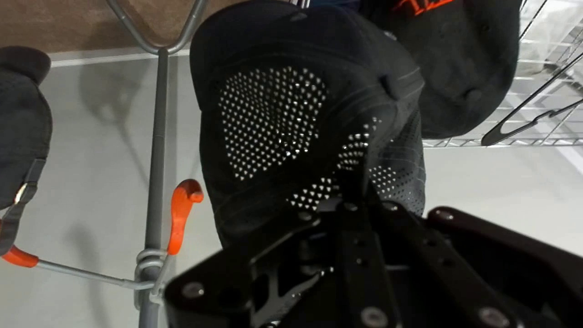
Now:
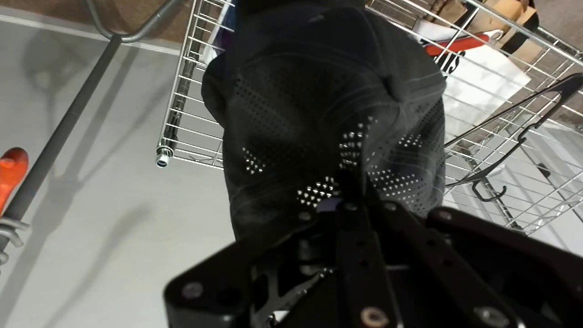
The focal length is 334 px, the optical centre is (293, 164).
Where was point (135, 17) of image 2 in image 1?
[165, 26]
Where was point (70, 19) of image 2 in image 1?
[106, 47]
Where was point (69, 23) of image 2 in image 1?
[106, 52]
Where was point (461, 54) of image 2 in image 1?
out of view
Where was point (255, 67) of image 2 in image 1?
moved
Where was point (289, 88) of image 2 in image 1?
moved
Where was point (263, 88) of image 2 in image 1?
moved
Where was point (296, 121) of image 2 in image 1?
moved
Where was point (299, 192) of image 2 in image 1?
moved
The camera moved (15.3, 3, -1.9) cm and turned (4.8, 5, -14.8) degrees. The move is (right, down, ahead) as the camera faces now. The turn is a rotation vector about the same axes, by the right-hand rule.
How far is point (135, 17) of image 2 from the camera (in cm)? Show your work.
Same point in image 1: (165, 26)
Lens distortion: small
Without the rotation = (165, 26) rotated by (-4.8, -5, 14.8) degrees = (172, 22)
Parallax in x = 172 − 135 = 37 px
Pixels from centre = 172 − 293 = -121 px
Depth = (focal length × move right − pixels from centre × move ahead) / parallax = (334 × 15.3 − (-121) × (-1.9)) / 37 = (5110.2 − 229.9) / 37 = 4880.3 / 37 = 131.9 cm
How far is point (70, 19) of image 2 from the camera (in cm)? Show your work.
Same point in image 1: (106, 47)
Lens distortion: small
Without the rotation = (106, 47) rotated by (-4.8, -5, 14.8) degrees = (107, 25)
Parallax in x = 107 − 70 = 37 px
Pixels from centre = 107 − 293 = -186 px
Depth = (focal length × move right − pixels from centre × move ahead) / parallax = (334 × 15.3 − (-186) × (-1.9)) / 37 = (5110.2 − 353.4) / 37 = 4756.8 / 37 = 128.6 cm
